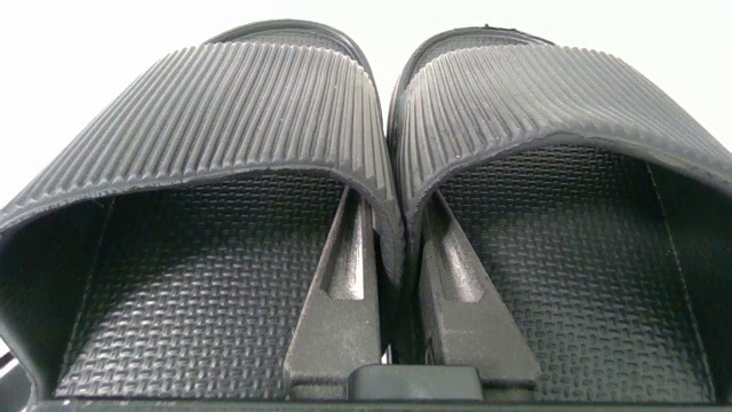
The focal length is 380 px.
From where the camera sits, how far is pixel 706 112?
32.8 cm

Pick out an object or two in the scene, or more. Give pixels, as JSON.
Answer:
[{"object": "black slippers", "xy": [229, 149]}]
